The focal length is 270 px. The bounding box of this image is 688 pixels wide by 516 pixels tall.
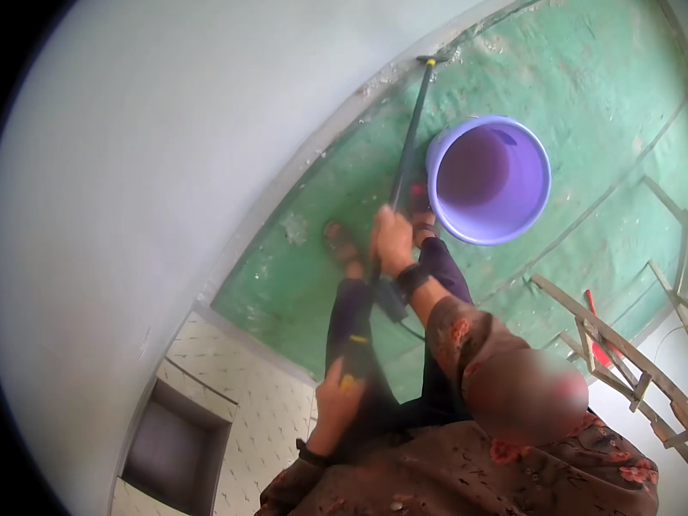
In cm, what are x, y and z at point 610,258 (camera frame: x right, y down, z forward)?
(136.6, -0.4, 84.7)

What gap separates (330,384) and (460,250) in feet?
2.531

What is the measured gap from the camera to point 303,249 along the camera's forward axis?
1.032 metres

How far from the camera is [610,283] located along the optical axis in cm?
91.2

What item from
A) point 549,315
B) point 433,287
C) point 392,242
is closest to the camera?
point 433,287

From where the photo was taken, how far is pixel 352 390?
375 mm

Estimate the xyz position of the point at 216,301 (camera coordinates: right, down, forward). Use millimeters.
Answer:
(-667, 218, 1242)

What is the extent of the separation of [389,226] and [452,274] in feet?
0.924

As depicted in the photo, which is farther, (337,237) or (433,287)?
(337,237)

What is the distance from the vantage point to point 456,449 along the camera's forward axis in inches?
7.44

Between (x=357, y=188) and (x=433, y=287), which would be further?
(x=357, y=188)

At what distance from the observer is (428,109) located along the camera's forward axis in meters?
0.716

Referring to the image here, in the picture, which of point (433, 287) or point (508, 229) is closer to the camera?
point (433, 287)

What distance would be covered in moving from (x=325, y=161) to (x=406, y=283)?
0.592 metres

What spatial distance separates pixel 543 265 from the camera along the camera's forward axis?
972 millimetres

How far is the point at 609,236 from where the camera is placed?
0.789 m

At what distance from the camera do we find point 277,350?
1.407 metres

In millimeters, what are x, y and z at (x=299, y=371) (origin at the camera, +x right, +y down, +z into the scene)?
(-276, 651, 1421)

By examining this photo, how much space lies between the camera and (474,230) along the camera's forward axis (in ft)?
2.469

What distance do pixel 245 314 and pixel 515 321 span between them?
1417mm

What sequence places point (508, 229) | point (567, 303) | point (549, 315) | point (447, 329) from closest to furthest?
point (447, 329)
point (508, 229)
point (567, 303)
point (549, 315)

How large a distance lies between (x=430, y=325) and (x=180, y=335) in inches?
47.65

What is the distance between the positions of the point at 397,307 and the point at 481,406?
0.201 meters
